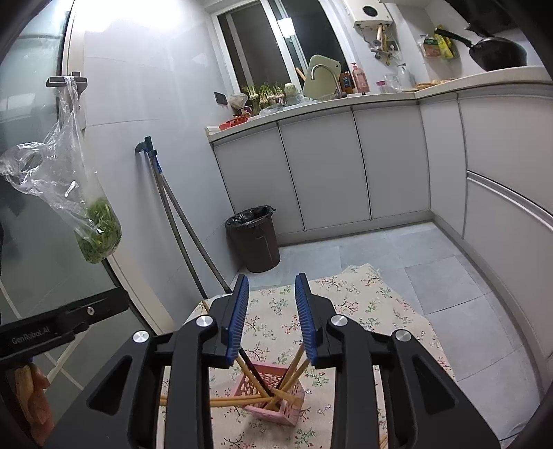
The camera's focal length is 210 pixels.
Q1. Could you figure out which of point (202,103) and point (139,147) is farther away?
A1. Point (202,103).

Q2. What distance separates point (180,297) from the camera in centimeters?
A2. 74.1 centimeters.

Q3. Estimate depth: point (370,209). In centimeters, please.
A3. 114.0 centimeters.

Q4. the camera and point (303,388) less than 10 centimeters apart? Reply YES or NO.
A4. NO.

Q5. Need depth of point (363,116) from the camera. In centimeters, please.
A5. 92.8 centimeters.

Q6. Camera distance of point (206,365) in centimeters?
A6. 6.3 centimeters.

